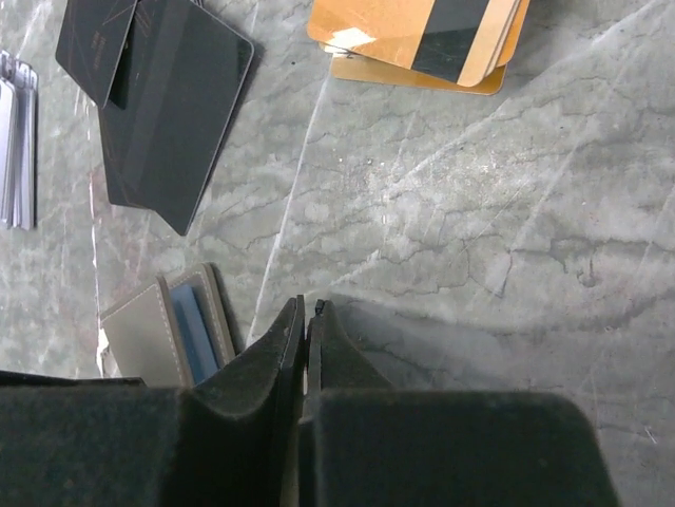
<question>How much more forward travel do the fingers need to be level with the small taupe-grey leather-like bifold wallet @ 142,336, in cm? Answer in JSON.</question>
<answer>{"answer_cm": 1.4}</answer>
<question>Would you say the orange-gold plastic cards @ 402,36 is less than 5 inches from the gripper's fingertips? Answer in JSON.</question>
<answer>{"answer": true}</answer>
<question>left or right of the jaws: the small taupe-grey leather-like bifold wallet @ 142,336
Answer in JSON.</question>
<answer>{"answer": "left"}</answer>
